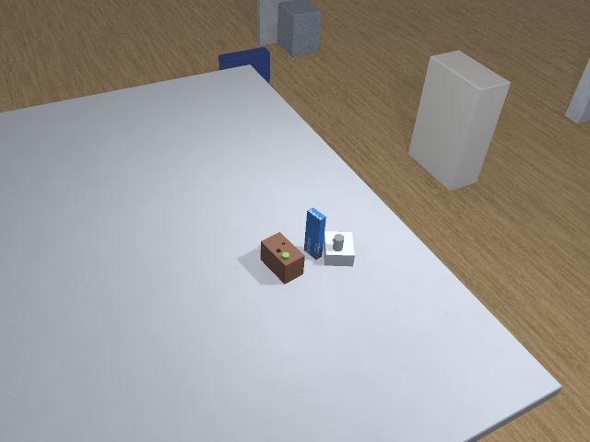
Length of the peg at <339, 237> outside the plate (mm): 29
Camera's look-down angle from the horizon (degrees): 42
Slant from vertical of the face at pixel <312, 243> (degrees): 0
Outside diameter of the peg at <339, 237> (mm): 20
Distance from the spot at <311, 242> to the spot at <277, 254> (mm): 85
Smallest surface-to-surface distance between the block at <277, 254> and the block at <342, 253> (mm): 49
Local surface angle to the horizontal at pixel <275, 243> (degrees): 0
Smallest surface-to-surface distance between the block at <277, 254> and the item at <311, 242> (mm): 41
